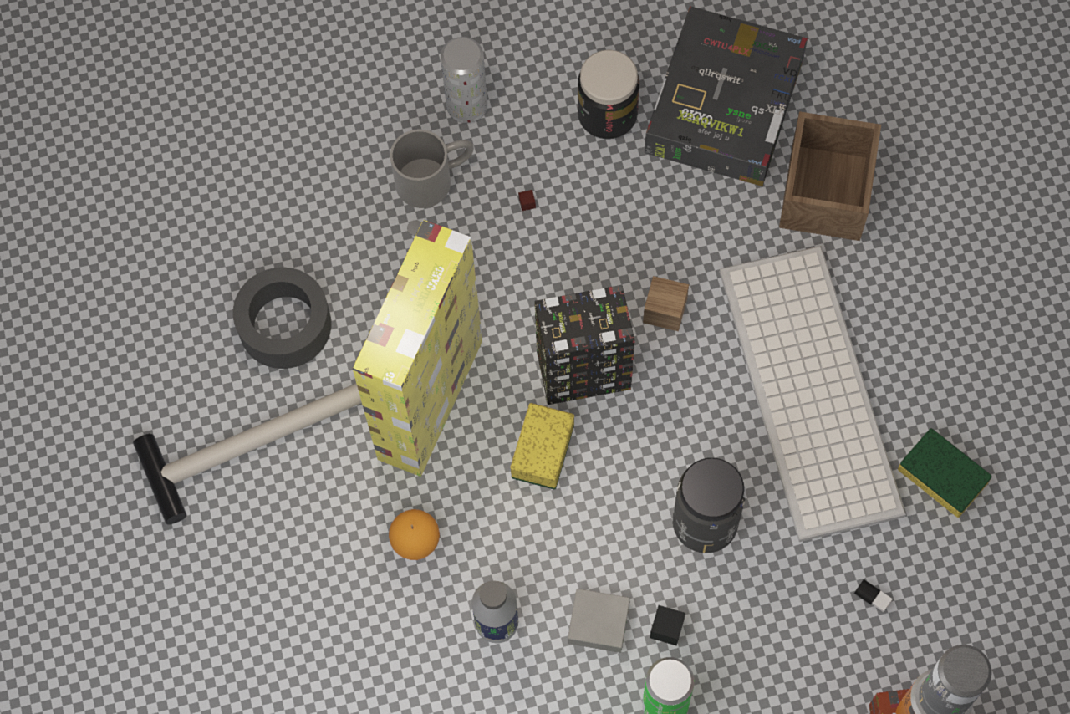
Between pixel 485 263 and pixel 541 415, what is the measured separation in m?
0.231

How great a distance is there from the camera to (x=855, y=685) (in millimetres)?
2394

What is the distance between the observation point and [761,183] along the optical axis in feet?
8.588

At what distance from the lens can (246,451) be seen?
249.4 centimetres

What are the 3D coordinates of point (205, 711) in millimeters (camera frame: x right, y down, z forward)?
(-380, 408, 2395)

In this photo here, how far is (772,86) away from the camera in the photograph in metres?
2.614

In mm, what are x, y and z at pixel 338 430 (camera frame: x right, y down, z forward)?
(-238, 89, 2517)

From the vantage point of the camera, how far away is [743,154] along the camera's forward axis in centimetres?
258.1

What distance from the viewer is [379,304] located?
8.452ft

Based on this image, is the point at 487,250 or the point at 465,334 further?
the point at 487,250

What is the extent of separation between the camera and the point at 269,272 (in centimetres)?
254.2

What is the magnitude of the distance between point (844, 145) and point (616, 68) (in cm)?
30.6

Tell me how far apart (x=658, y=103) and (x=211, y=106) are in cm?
57.6

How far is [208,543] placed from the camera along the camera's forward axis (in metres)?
2.468

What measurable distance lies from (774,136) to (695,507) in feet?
1.725

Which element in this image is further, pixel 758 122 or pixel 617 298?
pixel 758 122

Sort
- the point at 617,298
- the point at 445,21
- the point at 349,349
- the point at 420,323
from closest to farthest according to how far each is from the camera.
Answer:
the point at 420,323 → the point at 617,298 → the point at 349,349 → the point at 445,21
